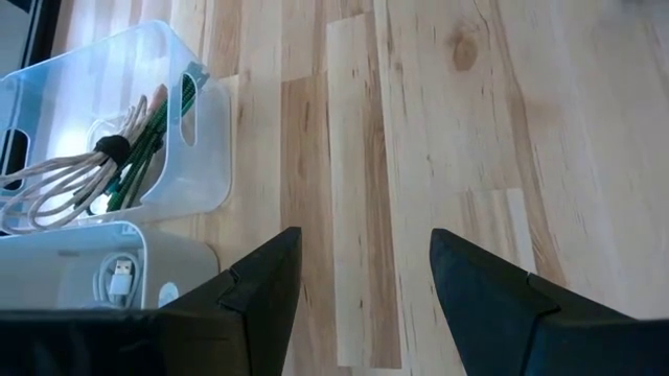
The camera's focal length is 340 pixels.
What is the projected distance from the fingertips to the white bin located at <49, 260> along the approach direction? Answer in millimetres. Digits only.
172
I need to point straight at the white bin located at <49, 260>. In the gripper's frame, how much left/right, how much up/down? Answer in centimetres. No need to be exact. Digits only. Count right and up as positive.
(-28, -11)
